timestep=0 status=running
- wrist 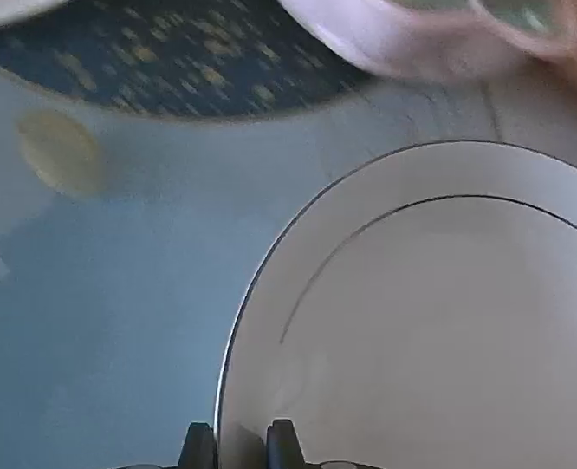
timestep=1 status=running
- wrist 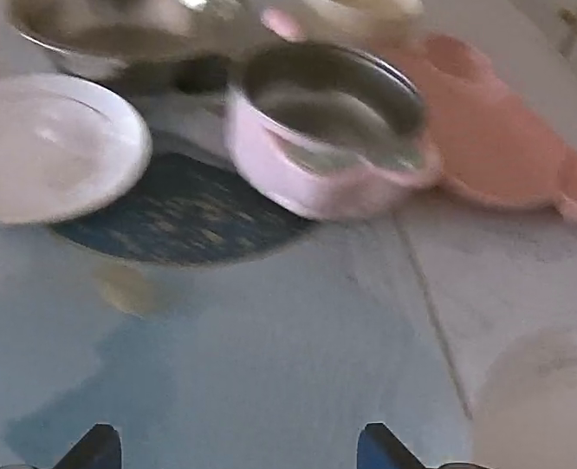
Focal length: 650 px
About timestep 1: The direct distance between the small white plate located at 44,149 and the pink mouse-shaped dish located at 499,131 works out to 14 inches.
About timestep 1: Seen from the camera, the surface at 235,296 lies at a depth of 14 inches.
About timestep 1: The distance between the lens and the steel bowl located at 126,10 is 20 inches.
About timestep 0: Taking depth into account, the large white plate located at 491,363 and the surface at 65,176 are 6 inches apart.
